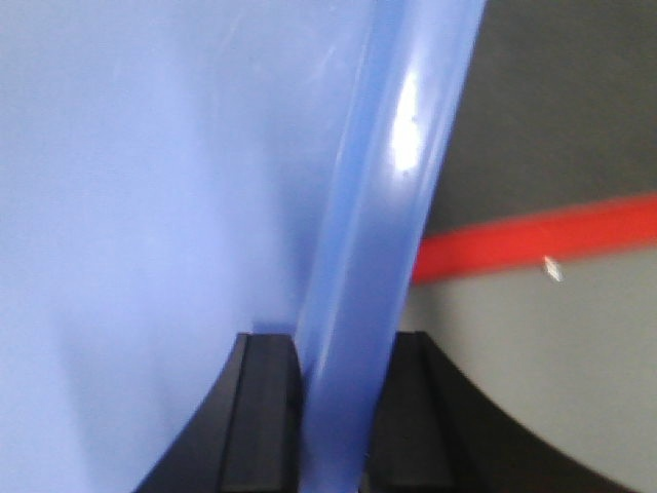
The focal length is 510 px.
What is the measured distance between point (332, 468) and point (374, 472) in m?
0.02

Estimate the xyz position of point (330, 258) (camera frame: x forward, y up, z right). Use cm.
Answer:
(13.6, -0.8, 0.1)

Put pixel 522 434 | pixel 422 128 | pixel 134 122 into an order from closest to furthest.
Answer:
pixel 522 434
pixel 422 128
pixel 134 122

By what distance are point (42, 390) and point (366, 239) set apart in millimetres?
119

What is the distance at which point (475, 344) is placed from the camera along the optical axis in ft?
0.57

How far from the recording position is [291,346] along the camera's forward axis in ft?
0.35

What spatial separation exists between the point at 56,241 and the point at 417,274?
11.0 centimetres

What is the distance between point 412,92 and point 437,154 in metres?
0.01

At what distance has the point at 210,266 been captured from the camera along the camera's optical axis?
141mm

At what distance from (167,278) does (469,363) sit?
0.10m

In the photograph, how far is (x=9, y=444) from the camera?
160 millimetres

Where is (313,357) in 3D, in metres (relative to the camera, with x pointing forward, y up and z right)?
(0.104, -0.026, -0.003)

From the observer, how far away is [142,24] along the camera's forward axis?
137mm

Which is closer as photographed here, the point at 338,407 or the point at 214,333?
the point at 338,407

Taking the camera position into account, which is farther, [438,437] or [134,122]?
[134,122]

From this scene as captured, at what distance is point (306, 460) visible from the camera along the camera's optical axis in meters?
0.10

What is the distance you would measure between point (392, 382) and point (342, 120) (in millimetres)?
82

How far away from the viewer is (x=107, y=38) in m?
0.14

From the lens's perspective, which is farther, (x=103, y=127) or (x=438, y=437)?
(x=103, y=127)

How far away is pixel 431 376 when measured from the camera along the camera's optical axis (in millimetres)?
94

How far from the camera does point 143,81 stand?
0.13 m

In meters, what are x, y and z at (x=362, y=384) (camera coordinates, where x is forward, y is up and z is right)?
(0.094, -0.029, 0.006)

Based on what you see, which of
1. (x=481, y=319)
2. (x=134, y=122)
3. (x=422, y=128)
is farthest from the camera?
(x=481, y=319)
